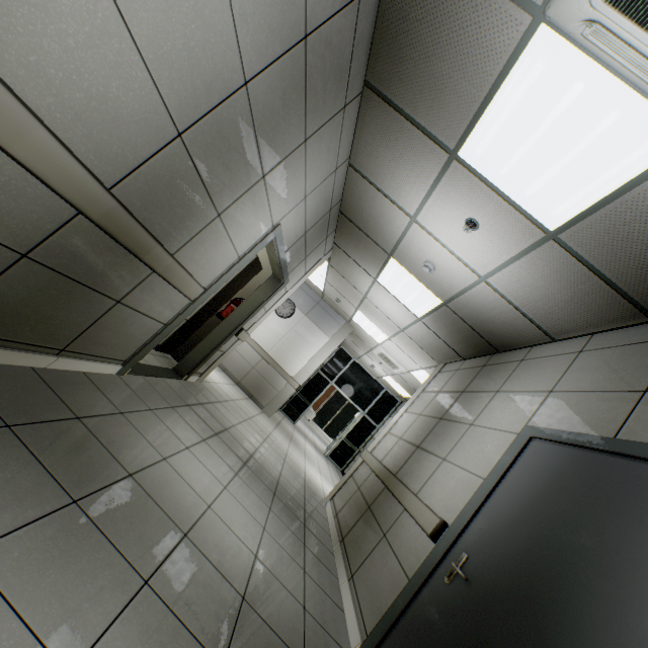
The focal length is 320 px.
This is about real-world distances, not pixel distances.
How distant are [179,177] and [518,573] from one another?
301 centimetres

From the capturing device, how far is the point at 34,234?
153 cm

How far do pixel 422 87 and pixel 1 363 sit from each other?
3331 mm

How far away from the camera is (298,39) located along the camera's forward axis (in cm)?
190

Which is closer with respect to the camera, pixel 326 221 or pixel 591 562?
pixel 591 562

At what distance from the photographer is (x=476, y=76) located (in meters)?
2.08

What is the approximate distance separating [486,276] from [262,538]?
331 centimetres

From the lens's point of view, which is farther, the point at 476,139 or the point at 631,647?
the point at 476,139

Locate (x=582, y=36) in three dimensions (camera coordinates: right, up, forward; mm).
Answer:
(1258, 1396, 1575)

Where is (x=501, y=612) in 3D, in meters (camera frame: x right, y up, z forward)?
(0.94, -1.53, 1.72)

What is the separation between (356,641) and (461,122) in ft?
12.9

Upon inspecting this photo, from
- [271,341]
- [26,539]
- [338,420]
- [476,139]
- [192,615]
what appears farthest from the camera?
[338,420]

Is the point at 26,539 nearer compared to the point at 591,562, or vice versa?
the point at 26,539

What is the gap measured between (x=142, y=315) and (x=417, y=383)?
7.20 meters

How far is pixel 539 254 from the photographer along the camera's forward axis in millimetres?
2752

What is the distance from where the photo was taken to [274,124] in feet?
7.45

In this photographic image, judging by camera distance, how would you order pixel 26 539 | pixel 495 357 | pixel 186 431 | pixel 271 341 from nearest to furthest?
pixel 26 539
pixel 186 431
pixel 495 357
pixel 271 341

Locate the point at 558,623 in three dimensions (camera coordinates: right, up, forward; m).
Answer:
(1.07, -1.36, 1.48)

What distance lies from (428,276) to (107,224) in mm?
3582

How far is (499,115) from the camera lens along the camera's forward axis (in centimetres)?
216

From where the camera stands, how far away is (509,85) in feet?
6.52

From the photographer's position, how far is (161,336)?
3207mm

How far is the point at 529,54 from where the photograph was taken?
1808 mm
